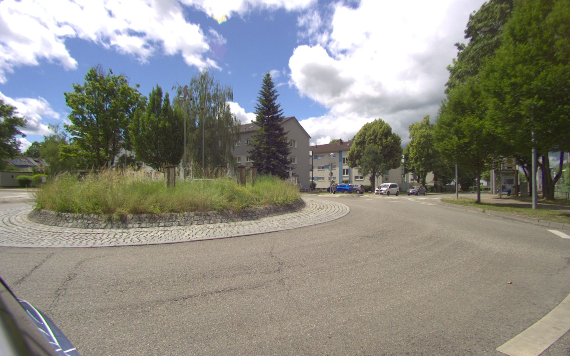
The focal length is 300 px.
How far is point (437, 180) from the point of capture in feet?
262

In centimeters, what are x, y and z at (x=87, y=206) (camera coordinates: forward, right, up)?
(963, -628, -92)

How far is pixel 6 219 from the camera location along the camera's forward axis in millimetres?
11452

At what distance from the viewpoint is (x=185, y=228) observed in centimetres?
896

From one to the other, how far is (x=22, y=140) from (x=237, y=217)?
59388mm

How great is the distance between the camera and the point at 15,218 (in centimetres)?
1150

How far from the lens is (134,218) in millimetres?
9131

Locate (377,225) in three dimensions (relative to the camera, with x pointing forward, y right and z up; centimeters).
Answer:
(968, 317, -156)

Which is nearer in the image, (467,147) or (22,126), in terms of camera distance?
(467,147)

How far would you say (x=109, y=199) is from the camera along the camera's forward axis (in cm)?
949

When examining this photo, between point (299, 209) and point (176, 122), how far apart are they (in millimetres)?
20414

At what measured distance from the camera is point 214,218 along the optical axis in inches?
377

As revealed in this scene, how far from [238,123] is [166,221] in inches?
1305

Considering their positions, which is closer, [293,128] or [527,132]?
[527,132]

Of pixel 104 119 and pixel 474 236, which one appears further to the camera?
pixel 104 119

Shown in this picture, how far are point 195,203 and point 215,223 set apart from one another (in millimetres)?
978

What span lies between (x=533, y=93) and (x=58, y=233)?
1540cm

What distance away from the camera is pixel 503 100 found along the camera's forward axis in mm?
10768

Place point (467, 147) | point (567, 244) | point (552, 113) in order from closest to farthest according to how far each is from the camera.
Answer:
1. point (567, 244)
2. point (552, 113)
3. point (467, 147)

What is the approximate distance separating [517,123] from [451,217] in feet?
13.6

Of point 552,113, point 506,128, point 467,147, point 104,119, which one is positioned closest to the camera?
point 552,113

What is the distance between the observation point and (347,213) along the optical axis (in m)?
12.5

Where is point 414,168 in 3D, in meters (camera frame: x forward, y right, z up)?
(75.40, 34.04, 1.99)
